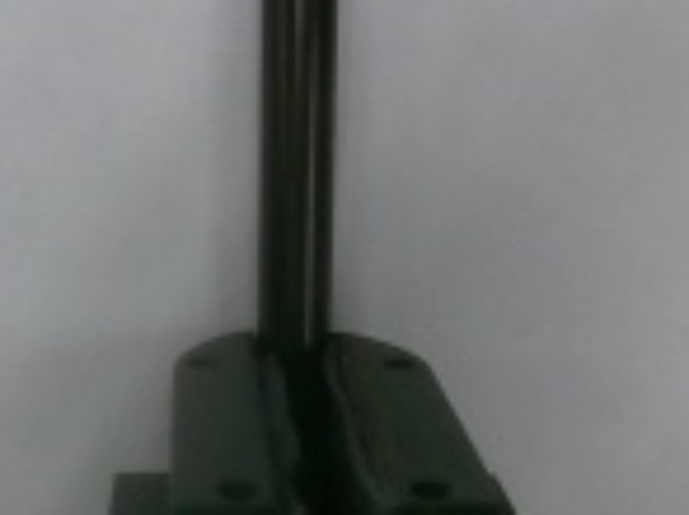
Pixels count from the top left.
Quick check: how far is the spot at (128, 241) from the slim glossy black brush near (292, 95)?
A: 0.044 m B: 0.005 m C: 0.022 m D: 0.011 m
C
Work out which of the spot at (128, 241) and the spot at (232, 419) is closer to the camera.
A: the spot at (232, 419) B: the spot at (128, 241)
A
i need the depth for the slim glossy black brush near (292, 95)
A: 0.101 m B: 0.193 m C: 0.052 m D: 0.370 m
A
